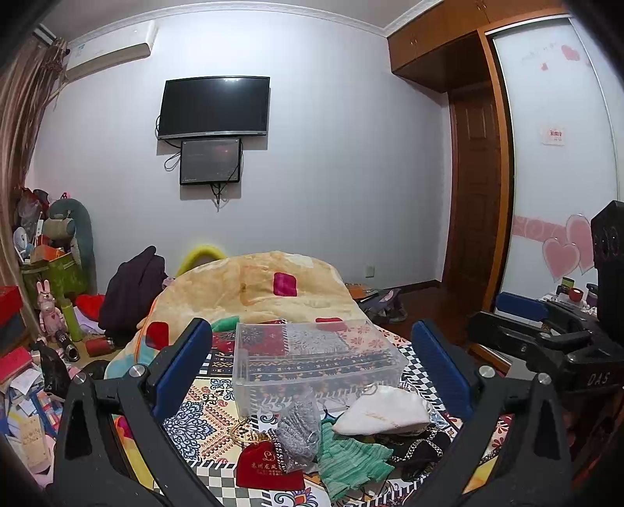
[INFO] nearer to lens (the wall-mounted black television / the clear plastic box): the clear plastic box
